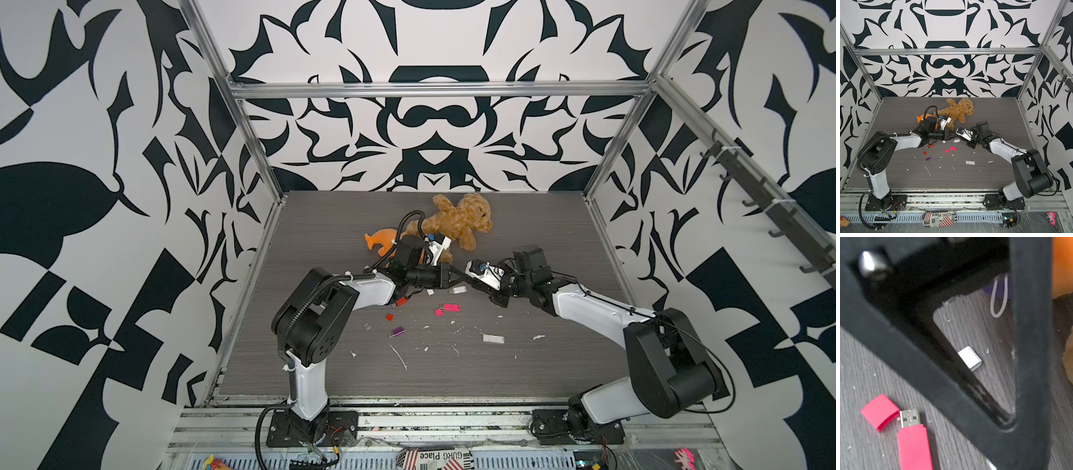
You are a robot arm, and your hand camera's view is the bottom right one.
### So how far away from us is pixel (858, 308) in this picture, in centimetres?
The camera is 7.1 cm from pixel (858, 308).

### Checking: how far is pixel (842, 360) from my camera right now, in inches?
It's roughly 8.7 in from the lens.

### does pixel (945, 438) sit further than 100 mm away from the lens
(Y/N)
Y

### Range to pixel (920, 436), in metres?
Its depth is about 0.183 m.

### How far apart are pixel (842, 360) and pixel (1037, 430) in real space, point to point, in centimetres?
Close to 18.2 cm.

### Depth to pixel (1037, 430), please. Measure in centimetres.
6.9 cm from the camera.

